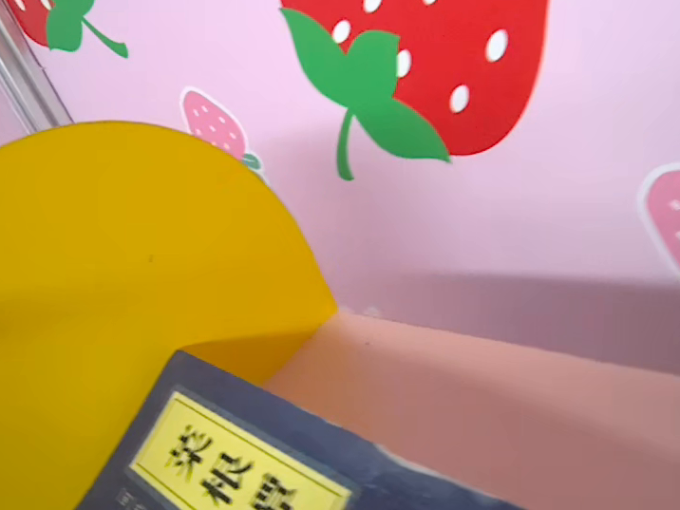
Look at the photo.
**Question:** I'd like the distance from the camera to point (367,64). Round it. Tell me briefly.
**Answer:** Estimated at 39 centimeters.

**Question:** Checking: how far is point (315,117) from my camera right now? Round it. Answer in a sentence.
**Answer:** It's 44 centimeters away.

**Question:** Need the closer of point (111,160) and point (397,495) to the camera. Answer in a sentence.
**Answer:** It's point (397,495).

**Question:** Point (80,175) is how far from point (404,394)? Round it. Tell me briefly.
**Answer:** Roughly 14 centimeters in a straight line.

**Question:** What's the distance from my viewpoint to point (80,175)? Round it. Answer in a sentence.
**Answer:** Point (80,175) sits about 23 centimeters away.

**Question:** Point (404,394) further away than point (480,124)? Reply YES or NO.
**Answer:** NO

